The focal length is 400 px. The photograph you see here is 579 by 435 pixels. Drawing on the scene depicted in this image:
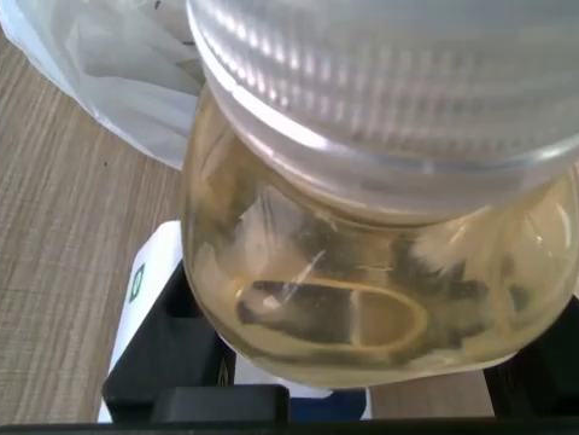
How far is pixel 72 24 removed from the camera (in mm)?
216

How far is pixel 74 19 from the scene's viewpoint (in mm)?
217

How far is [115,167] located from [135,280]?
80mm

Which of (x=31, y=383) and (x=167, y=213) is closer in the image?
(x=31, y=383)

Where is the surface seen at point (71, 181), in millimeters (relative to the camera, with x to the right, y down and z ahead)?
(-121, -20, 226)

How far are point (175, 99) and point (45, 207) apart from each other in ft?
0.319

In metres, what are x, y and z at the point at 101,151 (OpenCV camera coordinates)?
(-0.113, -0.040, 0.244)

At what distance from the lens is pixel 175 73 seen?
272 mm

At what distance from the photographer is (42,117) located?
0.771 ft

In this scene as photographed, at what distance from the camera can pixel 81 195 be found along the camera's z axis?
22.6cm

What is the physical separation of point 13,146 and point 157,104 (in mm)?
78

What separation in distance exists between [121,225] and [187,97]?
93 millimetres

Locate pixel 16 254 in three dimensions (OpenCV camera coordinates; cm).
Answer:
(-13.2, 1.8, 19.8)

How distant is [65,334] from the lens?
19.3 cm

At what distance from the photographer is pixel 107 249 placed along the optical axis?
0.722 ft

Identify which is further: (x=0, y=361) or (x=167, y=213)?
(x=167, y=213)

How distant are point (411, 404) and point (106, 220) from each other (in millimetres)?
222

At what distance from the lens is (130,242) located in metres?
0.228

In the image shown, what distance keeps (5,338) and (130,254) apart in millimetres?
67

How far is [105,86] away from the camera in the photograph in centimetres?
21.5
